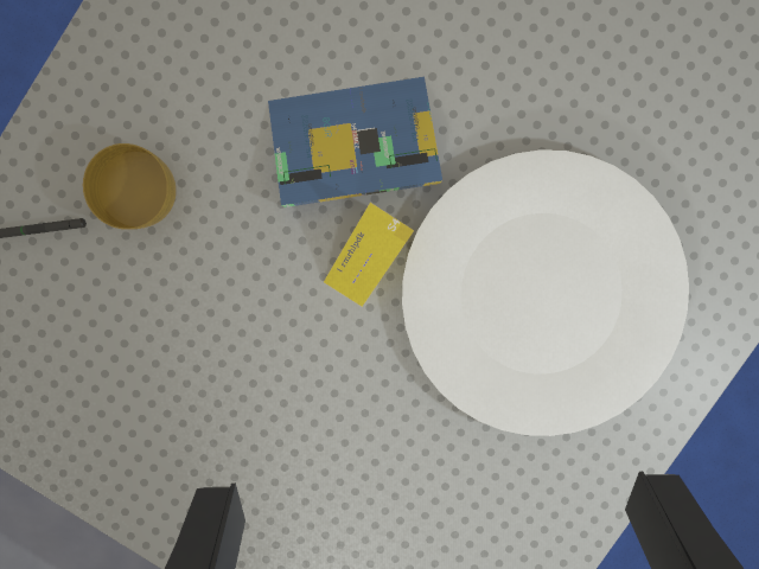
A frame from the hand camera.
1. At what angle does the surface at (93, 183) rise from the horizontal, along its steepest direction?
84°
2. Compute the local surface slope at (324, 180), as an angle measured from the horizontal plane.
13°
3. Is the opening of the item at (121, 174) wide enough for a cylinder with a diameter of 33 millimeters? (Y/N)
Y
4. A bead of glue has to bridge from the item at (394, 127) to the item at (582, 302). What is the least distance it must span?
9 millimeters
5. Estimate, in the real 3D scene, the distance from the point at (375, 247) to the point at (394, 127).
109 millimeters
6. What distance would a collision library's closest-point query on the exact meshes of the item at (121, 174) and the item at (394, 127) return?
92 millimeters
